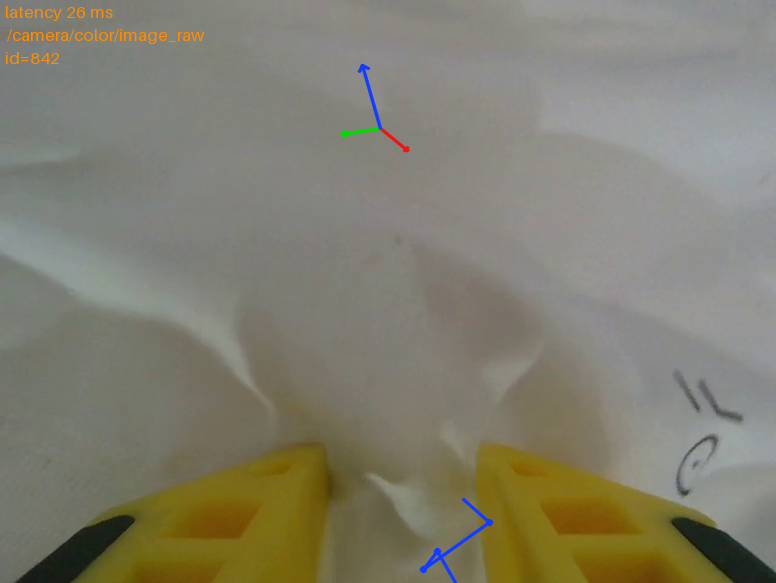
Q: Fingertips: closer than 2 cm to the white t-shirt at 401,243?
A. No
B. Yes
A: A
